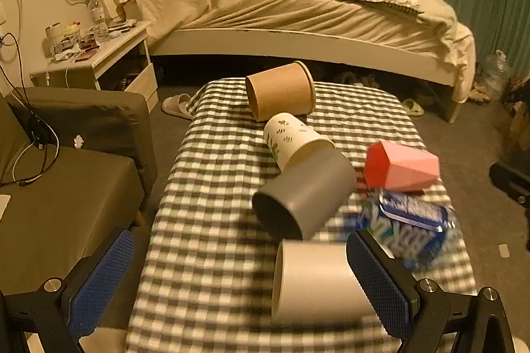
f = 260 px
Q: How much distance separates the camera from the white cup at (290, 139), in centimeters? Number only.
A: 29.3
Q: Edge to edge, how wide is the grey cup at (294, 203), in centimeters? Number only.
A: 6.4
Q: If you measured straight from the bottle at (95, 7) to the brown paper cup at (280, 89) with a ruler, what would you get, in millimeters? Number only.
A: 893
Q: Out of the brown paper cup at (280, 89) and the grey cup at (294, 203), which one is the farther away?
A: brown paper cup
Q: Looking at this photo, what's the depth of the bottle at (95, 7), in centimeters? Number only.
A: 78.0
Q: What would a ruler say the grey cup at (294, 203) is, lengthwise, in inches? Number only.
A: 4.5
